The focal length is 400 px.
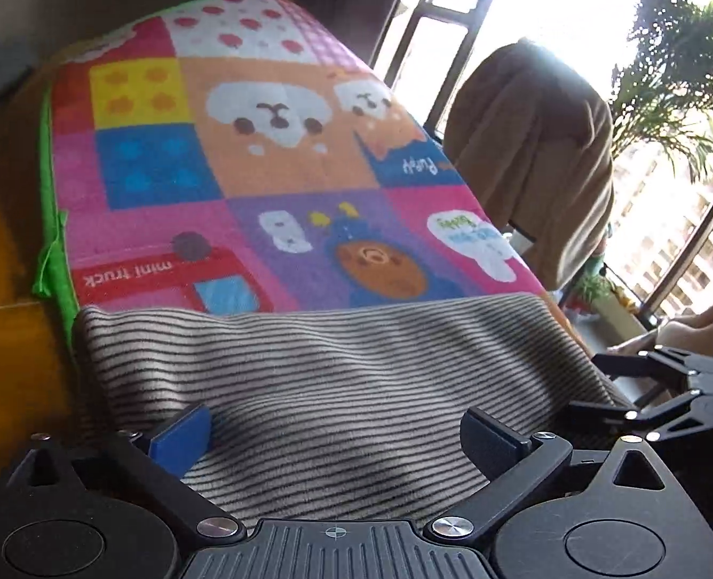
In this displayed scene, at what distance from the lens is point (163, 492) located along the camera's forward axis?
0.066 metres

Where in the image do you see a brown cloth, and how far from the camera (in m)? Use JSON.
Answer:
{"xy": [536, 159], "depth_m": 1.031}

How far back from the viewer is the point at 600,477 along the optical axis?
0.067 metres

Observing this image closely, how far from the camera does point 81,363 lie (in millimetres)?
143

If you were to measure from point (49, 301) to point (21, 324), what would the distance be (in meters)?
0.024

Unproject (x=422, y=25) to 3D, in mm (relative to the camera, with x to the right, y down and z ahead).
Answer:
(507, -1930, 2439)

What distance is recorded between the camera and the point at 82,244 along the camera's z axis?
8.44 inches

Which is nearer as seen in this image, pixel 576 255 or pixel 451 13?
pixel 576 255

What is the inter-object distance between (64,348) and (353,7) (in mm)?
745

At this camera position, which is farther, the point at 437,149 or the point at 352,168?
the point at 437,149

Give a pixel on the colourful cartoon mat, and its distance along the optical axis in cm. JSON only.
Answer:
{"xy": [247, 175], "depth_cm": 34.2}

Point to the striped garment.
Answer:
[333, 379]

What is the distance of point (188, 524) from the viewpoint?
5.8 cm

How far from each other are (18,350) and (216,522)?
15.7cm

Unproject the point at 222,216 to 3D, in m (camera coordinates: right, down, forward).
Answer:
(-0.103, -0.058, 0.296)

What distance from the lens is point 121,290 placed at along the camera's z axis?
0.209m

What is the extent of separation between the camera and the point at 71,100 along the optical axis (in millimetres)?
281

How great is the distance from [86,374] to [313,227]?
0.229 metres

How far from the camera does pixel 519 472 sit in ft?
0.253

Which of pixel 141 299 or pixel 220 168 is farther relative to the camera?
pixel 220 168
